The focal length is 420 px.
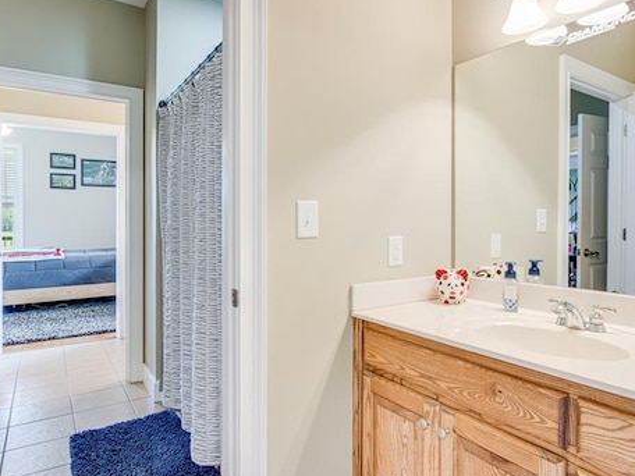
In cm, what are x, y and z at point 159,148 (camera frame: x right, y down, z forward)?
(-104, -60, 281)

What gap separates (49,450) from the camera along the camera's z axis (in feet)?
7.37

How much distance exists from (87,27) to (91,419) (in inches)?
102

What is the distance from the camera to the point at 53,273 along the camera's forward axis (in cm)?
540

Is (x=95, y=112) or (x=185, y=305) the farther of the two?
(x=95, y=112)

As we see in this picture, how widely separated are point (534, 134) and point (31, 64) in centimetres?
309

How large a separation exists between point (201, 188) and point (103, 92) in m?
1.60

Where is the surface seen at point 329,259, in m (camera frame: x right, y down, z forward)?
(0.05, 0.08, 1.54)

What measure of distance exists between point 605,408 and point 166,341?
2237mm

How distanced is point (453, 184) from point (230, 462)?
1421 mm

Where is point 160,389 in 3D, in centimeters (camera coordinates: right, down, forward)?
(-102, 99, 285)

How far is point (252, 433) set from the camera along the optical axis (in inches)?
55.6

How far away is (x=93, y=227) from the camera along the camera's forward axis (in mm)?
7161

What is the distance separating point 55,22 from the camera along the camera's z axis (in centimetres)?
290

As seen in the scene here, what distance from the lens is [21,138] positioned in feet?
21.7

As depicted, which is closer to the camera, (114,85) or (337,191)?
(337,191)

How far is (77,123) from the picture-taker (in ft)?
17.4

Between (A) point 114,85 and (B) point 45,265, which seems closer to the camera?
(A) point 114,85

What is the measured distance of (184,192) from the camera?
2281 millimetres

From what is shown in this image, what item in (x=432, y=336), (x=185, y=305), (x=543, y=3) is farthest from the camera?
(x=185, y=305)

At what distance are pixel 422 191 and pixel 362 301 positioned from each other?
559 millimetres

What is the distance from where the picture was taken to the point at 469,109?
179cm

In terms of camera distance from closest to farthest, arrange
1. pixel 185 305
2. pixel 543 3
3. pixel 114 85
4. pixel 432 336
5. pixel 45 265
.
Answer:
pixel 432 336
pixel 543 3
pixel 185 305
pixel 114 85
pixel 45 265
